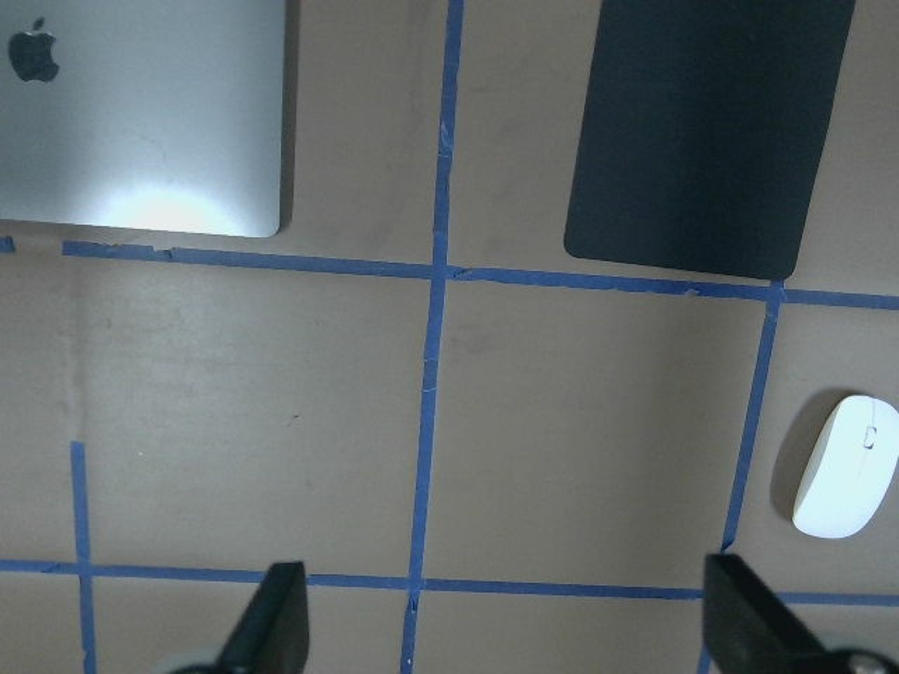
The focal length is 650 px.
left or right from the jaws to the white mouse: right
the white mouse approach depth from the fingertips: 31.3 centimeters
